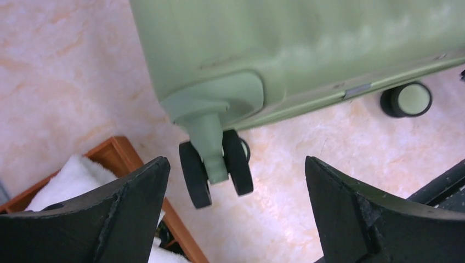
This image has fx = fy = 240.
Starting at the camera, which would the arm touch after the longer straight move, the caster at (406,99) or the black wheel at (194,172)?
The caster.

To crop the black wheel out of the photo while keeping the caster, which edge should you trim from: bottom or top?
Bottom.

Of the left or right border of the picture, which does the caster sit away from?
Left.

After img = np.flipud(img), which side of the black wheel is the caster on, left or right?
Right.

